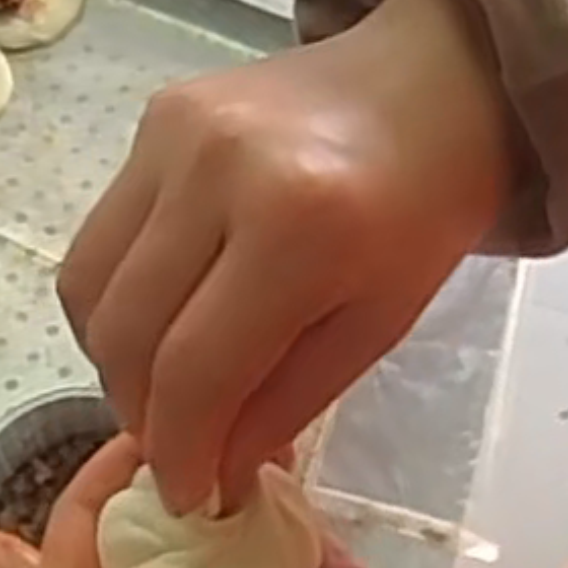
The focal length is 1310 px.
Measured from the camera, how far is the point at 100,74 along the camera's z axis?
28.41 inches

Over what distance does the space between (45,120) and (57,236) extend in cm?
7.7

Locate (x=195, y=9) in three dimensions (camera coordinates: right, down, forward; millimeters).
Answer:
(-50, -156, 740)

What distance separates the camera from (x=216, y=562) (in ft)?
0.97

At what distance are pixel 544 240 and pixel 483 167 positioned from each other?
44 millimetres

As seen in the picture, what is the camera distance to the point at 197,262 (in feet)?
0.87

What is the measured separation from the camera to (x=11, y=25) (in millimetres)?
729

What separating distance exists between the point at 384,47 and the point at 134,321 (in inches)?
3.54

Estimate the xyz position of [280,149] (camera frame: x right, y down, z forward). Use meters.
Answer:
(-0.001, -0.027, 0.264)

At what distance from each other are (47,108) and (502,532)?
326 mm

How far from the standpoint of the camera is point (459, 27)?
12.16 inches

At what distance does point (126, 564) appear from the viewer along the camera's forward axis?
0.30m

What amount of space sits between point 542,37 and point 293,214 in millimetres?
73

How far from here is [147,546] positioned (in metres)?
0.30

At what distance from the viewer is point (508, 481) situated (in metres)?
0.68

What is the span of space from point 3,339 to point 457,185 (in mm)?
373

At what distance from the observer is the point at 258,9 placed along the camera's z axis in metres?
0.74

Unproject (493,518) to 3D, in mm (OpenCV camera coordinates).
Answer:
(108, 120, 677)
